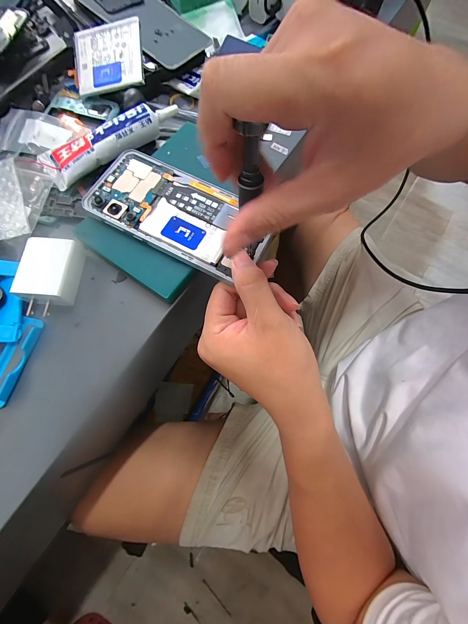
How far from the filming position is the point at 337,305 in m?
0.475

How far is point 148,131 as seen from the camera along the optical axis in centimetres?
26.8

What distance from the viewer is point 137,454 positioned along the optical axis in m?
0.375

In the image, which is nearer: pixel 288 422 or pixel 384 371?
pixel 288 422

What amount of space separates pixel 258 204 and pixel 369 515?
30.0 cm

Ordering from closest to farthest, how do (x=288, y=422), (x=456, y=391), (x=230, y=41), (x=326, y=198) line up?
(x=326, y=198)
(x=288, y=422)
(x=456, y=391)
(x=230, y=41)

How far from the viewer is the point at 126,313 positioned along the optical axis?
23.3cm

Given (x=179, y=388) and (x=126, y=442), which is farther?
(x=179, y=388)

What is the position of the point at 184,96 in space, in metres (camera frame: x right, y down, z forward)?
(-0.057, -0.248, 0.311)

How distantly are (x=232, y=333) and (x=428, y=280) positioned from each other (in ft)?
3.704

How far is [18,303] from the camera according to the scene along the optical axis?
223 millimetres

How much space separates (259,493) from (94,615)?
2.469 feet

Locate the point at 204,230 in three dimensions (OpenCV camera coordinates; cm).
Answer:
(-2.6, -7.0, 23.2)

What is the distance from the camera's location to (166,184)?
24.5 cm

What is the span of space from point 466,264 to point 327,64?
4.222 ft

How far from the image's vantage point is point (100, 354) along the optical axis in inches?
8.60

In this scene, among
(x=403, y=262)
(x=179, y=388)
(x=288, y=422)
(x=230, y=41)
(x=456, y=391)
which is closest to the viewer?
(x=288, y=422)

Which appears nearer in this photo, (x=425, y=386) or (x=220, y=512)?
(x=425, y=386)

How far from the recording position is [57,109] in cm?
29.8

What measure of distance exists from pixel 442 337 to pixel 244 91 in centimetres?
34.4

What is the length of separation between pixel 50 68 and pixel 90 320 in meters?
0.307

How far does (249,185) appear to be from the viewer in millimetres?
157

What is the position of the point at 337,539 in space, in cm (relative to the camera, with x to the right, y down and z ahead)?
(8.7, 19.1, 22.7)
